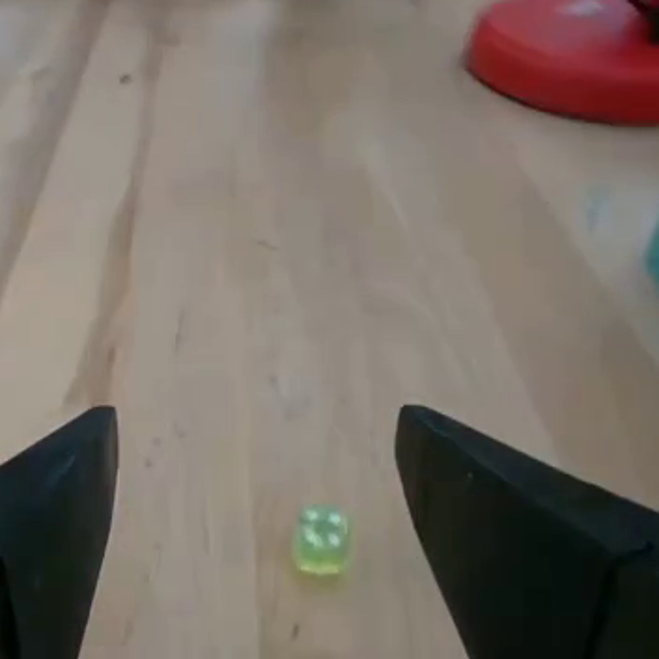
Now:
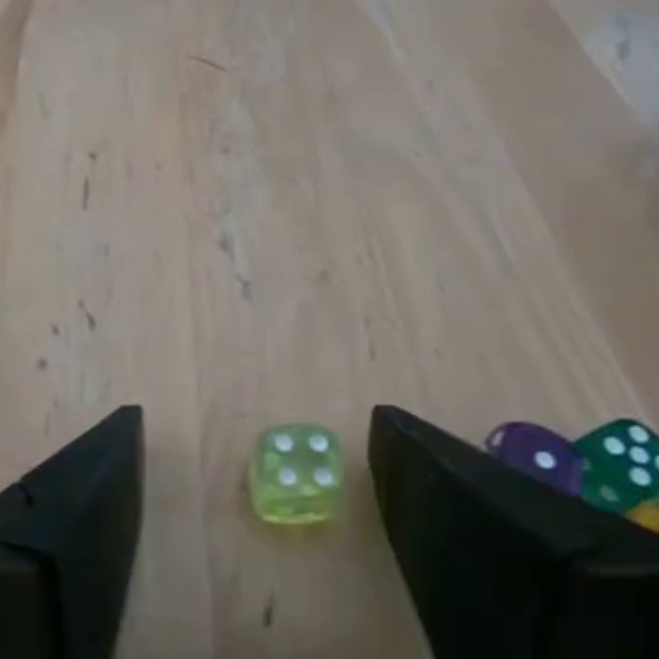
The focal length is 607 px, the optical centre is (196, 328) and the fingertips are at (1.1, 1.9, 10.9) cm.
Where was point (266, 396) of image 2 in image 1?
[300, 486]
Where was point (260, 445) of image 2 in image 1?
[296, 519]
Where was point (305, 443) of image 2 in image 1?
[326, 516]
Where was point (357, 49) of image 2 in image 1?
[377, 228]
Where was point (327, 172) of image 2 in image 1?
[350, 324]
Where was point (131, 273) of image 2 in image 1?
[208, 401]
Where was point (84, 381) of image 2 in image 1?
[176, 477]
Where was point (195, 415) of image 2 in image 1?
[249, 499]
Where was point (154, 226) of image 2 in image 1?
[224, 367]
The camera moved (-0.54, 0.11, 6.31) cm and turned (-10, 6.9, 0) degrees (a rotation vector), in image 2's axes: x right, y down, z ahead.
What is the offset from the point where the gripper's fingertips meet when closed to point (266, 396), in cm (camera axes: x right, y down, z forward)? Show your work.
In image 1: (300, 486)
Lens distortion: small
With the camera's turn undone = (300, 486) rotated by (10, -6.9, 0) degrees = (224, 375)
Shift in x = 224 - 266 = -42 px
Pixels from centre = 224 - 196 = 28 px
Depth = (focal length · move right - pixels from centre · move ahead) / shift = (607 · (-0.54) - 28 · 6.31) / (-42) = (-327.78 - 176.68) / (-42) = -504.46 / (-42) = 12.0 cm
Right of the camera = (x - centre x) · depth / focal length = (266 - 196) · 12.0 / 607 = 1.4 cm
Down from the camera = (y - centre y) · depth / focal length = (396 - 328) · 12.0 / 607 = 1.3 cm
From the fingertips = (right, down, depth) - fingertips = (1.4, 1.3, 12.0) - (1.1, 1.9, 10.9) = (0.3, -0.6, 1.1) cm
Is that point where the fingertips would close? maybe
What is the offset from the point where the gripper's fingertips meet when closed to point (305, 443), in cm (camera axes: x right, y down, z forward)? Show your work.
In image 1: (326, 516)
Lens distortion: small
With the camera's turn undone = (326, 516) rotated by (10, -6.9, 0) degrees = (248, 402)
Shift in x = 248 - 305 = -57 px
Pixels from centre = 248 - 196 = 52 px
Depth = (focal length · move right - pixels from centre · move ahead) / shift = (607 · (-0.54) - 52 · 6.31) / (-57) = (-327.78 - 328.12) / (-57) = -655.9 / (-57) = 11.5 cm
Right of the camera = (x - centre x) · depth / focal length = (305 - 196) · 11.5 / 607 = 2.1 cm
Down from the camera = (y - centre y) · depth / focal length = (443 - 328) · 11.5 / 607 = 2.2 cm
From the fingertips = (right, down, depth) - fingertips = (2.1, 2.2, 11.5) - (1.1, 1.9, 10.9) = (1.0, 0.3, 0.6) cm
Is that point where the fingertips would close? yes
